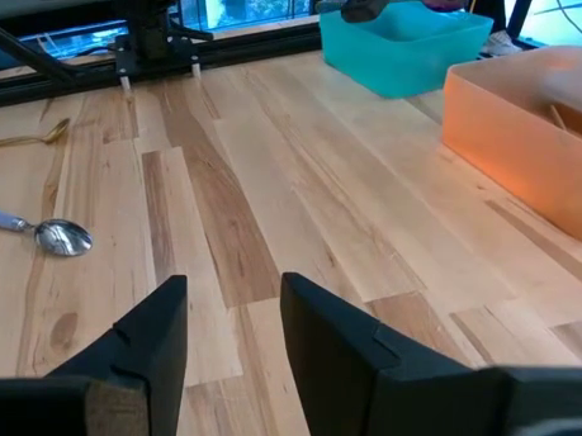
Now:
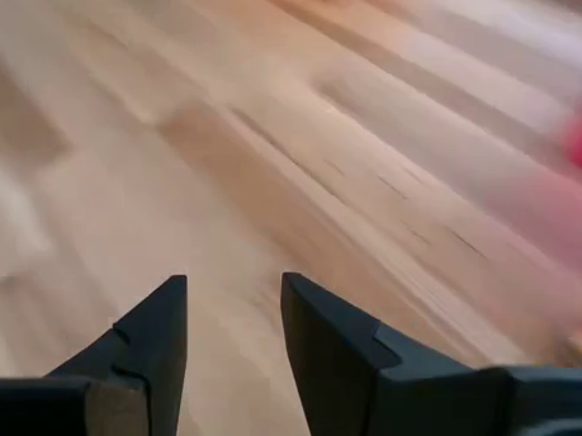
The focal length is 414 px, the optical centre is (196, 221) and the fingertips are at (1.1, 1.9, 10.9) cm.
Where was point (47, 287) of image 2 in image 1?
[230, 411]
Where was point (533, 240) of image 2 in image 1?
out of view
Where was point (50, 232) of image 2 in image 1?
[246, 362]
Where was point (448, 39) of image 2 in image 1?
out of view
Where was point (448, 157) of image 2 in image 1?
out of view
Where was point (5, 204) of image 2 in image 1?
[214, 317]
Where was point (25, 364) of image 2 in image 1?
out of view
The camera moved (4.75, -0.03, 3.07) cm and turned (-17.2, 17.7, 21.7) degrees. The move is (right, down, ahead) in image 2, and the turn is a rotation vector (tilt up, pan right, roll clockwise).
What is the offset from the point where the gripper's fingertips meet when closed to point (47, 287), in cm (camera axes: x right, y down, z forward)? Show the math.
In image 1: (230, 411)
Lens distortion: small
Corrected for the turn = (230, 411) rotated by (17.2, -17.7, -21.7) degrees = (146, 277)
Parallax in x = 146 − 47 = 99 px
Pixels from centre = 146 − 196 = -50 px
Depth = (focal length × move right − pixels from centre × move ahead) / parallax = (414 × 4.75 − (-50) × 3.07) / 99 = (1966.5 − (-153.5)) / 99 = 2120 / 99 = 21.4 cm
Right of the camera = (x − centre x) × depth / focal length = (47 − 196) × 21.4 / 414 = -7.7 cm
Down from the camera = (y − centre y) × depth / focal length = (287 − 221) × 21.4 / 414 = 3.4 cm
From the fingertips = (right, down, depth) − fingertips = (-7.7, 3.4, 21.4) − (1.1, 1.9, 10.9) = (-8.8, 1.5, 10.5) cm
Would closing now pinch that exact spot? no
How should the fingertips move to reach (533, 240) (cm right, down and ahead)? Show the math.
In image 1: out of view, so can't triangulate
Estimated depth ≈ 19.0 cm
Right of the camera = (x − centre x) × depth / focal length = (533 − 196) × 19.0 / 414 = 15.5 cm
Down from the camera = (y − centre y) × depth / focal length = (240 − 221) × 19.0 / 414 = 0.9 cm
From the fingertips = (right, down, depth) − fingertips = (15.5, 0.9, 19.0) − (1.1, 1.9, 10.9) = (14.4, -1.0, 8.1) cm
Would closing now pinch that exact spot? no
